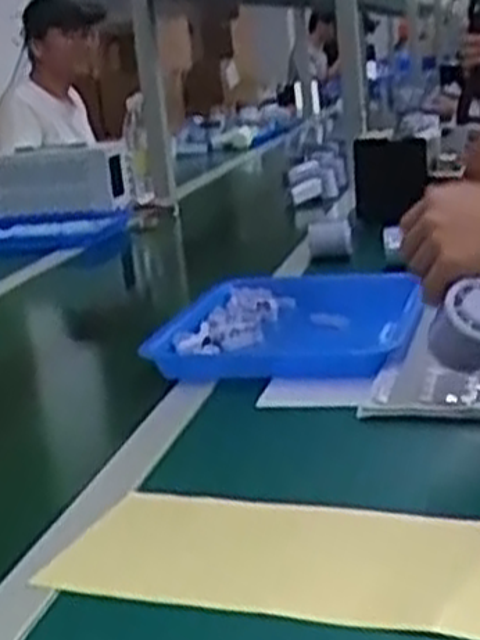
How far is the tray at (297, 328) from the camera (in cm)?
117.7
